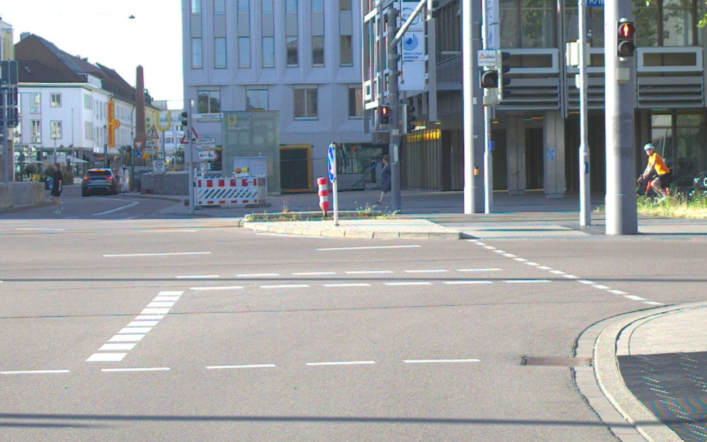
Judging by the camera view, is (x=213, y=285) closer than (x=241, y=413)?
No

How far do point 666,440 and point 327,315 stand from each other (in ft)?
24.9

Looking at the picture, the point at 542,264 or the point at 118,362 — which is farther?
the point at 542,264

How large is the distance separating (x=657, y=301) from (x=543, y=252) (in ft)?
22.6

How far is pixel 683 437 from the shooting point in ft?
33.1

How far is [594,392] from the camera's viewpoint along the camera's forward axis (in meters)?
12.1

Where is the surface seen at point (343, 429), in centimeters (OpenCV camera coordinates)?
(-5, 111, 1037)

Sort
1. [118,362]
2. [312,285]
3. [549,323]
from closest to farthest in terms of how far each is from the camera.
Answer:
1. [118,362]
2. [549,323]
3. [312,285]

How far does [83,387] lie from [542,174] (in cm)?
6291

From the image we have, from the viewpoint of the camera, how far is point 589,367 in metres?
13.4

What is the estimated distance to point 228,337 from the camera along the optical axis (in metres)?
15.4

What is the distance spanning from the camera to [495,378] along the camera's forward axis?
12.7 meters

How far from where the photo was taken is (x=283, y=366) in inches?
524

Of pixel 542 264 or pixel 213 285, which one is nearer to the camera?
pixel 213 285

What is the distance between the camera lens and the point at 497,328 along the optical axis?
1595cm

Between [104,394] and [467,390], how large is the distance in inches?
88.2

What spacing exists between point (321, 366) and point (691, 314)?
5270 millimetres

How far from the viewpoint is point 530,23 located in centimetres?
7212

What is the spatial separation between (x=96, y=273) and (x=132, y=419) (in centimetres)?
1240

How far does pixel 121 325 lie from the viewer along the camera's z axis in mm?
16593

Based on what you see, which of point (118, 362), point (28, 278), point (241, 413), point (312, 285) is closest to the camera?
point (241, 413)

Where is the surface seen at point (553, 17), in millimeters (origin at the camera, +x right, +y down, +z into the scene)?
(7518, -7596, 72156)

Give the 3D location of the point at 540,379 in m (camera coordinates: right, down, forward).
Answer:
(1.24, 1.04, 12.71)
